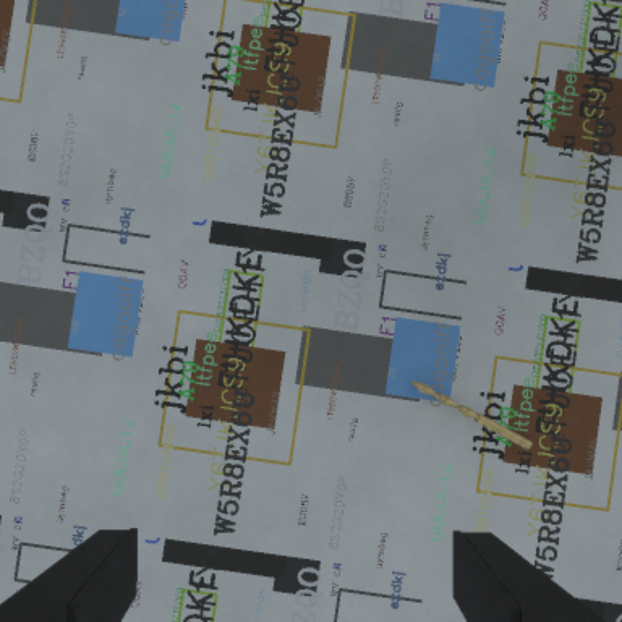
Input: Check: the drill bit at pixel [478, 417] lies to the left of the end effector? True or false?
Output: false
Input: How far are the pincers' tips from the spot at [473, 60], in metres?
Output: 0.25 metres
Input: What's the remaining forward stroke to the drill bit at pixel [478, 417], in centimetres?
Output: 14 centimetres
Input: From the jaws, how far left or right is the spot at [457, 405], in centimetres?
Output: right 8 centimetres
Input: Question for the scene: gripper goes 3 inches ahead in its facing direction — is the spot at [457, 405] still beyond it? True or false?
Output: true
